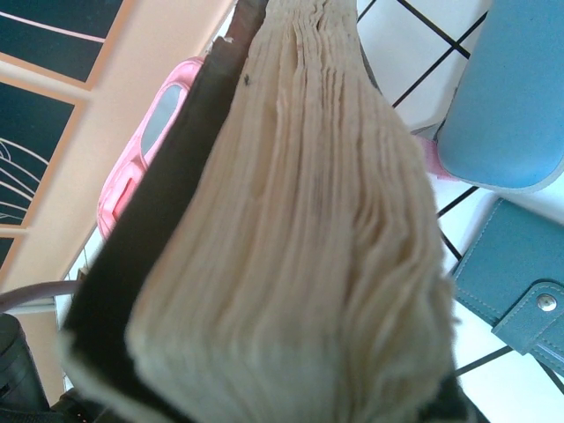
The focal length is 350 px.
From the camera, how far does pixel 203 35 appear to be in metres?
0.52

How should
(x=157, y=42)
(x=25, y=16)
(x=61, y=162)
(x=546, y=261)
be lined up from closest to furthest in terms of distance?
(x=546, y=261) → (x=25, y=16) → (x=157, y=42) → (x=61, y=162)

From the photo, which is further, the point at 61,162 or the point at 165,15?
the point at 61,162

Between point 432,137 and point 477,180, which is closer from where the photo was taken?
point 477,180

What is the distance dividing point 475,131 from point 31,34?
523mm

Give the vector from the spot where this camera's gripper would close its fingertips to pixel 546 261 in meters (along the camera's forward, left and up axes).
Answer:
(0.116, -0.159, 0.006)

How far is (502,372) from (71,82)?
0.61 metres

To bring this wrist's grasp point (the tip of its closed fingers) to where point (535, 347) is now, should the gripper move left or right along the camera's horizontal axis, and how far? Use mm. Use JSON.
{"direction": "right", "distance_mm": 154}

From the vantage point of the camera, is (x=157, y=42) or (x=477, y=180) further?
(x=157, y=42)

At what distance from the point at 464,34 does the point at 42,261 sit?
2.888 ft

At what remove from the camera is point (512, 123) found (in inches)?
8.11

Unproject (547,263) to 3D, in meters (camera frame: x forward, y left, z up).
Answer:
(0.209, -0.161, -0.029)

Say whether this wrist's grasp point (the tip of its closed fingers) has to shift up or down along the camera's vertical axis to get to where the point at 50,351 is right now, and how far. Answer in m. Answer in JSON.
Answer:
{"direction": "down", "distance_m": 0.287}

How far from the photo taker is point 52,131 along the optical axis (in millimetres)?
549

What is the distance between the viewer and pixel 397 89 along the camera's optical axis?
30.3 centimetres

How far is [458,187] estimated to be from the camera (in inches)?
10.32

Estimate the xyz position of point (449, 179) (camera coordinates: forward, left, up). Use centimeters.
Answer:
(26.4, -12.8, 2.7)

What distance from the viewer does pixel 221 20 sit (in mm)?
498

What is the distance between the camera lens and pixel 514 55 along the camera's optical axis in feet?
0.69

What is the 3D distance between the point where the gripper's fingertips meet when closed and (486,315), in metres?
0.20

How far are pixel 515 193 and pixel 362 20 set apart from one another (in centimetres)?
21.6

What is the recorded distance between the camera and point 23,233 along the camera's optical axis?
2.260 ft

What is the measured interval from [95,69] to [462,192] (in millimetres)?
510

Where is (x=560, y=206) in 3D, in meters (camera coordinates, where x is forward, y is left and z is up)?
(0.220, -0.178, 0.005)

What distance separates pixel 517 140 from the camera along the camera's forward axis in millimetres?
204

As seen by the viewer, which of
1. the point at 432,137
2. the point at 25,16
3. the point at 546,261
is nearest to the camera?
the point at 546,261

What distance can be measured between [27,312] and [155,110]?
717mm
